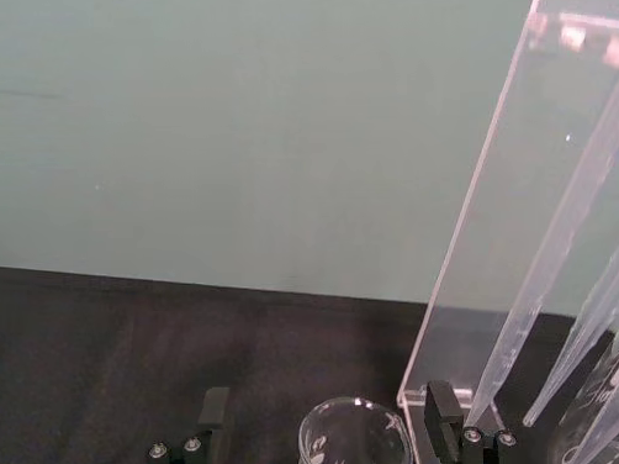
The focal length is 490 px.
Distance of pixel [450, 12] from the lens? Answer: About 54 centimetres.
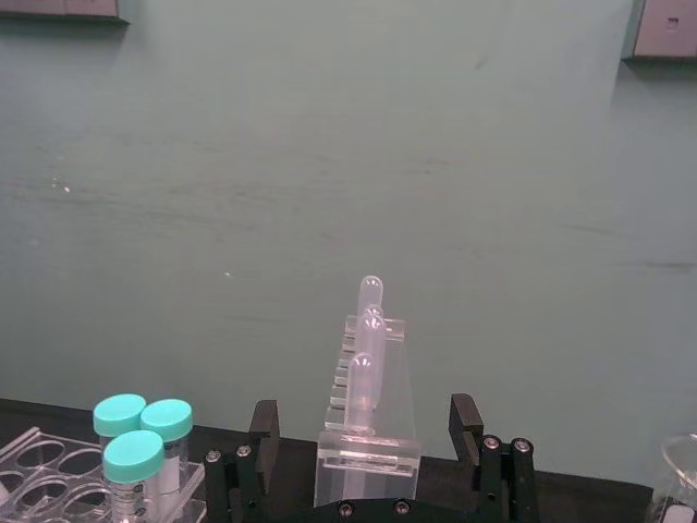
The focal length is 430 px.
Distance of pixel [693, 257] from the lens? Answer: About 70 centimetres.
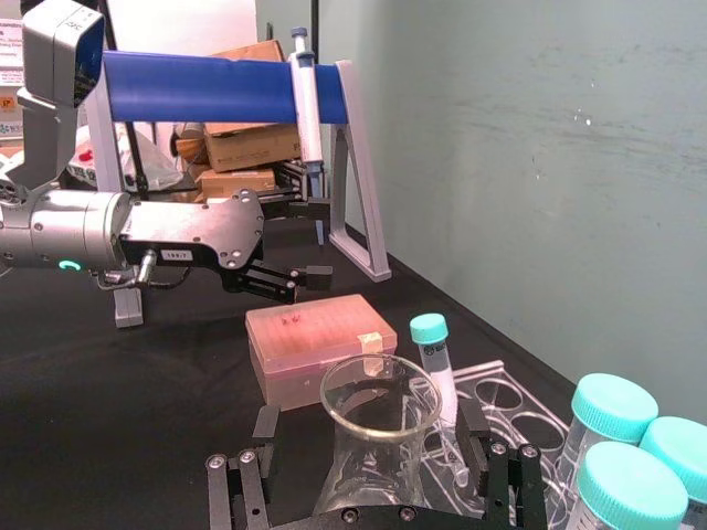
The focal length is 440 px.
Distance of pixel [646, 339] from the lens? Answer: About 70 centimetres.
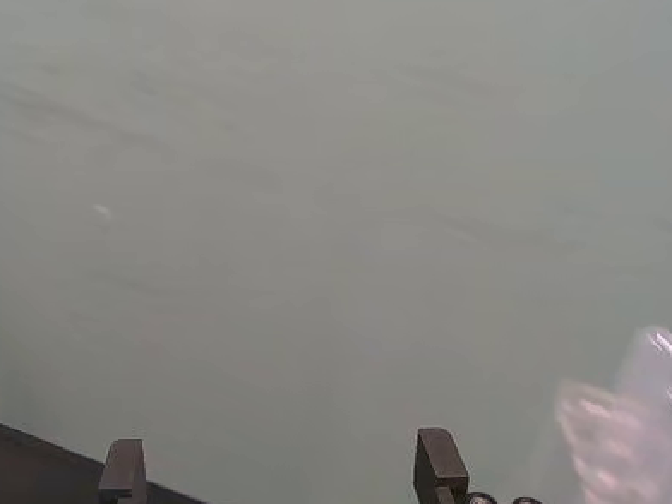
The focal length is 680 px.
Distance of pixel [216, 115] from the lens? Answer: About 75 centimetres.
